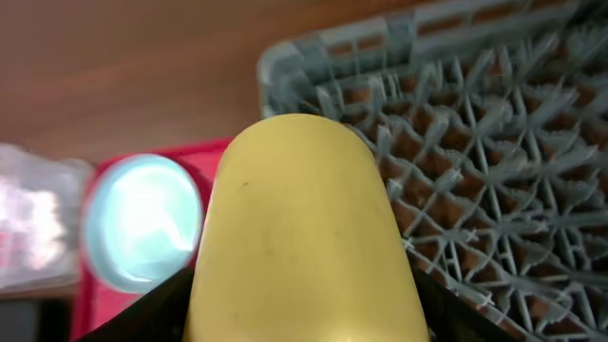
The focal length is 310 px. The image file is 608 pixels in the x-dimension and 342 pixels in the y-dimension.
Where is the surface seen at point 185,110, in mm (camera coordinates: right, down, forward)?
(-175, -90, 466)

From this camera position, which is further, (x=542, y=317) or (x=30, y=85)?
(x=30, y=85)

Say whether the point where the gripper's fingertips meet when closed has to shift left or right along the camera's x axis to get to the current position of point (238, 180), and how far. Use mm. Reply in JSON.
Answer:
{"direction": "left", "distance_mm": 18}

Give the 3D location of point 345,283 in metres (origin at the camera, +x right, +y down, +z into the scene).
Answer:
(0.010, 0.024, 0.067)

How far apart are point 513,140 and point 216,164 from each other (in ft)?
1.198

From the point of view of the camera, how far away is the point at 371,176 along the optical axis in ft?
0.325

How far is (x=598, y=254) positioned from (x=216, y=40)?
540 mm

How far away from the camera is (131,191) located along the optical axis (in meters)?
0.450

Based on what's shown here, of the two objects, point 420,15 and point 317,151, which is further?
point 420,15

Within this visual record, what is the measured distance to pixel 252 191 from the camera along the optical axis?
0.085 m

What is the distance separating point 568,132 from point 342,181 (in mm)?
367

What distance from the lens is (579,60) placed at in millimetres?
322

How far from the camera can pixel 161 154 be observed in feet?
1.453

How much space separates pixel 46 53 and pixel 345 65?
0.571 m

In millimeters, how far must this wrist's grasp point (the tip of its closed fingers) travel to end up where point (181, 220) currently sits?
365

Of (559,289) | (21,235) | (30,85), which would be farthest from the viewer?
(30,85)

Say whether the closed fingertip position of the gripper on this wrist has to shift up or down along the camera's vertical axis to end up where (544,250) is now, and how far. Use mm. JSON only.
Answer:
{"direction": "down", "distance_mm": 44}

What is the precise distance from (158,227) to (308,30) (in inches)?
13.84

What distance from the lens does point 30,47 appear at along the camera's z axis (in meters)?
0.581

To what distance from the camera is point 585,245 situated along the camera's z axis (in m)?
0.298

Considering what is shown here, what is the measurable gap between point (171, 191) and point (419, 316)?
41.7 centimetres

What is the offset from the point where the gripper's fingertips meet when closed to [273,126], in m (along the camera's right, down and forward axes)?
(-0.009, -0.049, 0.006)

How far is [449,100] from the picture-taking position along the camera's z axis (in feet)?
1.198

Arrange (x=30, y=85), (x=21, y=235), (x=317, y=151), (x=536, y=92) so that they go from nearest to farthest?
1. (x=317, y=151)
2. (x=536, y=92)
3. (x=21, y=235)
4. (x=30, y=85)

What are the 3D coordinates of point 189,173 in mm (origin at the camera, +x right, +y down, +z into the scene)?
(-157, 4, 434)

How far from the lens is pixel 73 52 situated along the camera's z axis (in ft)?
1.806

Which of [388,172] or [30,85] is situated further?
[30,85]
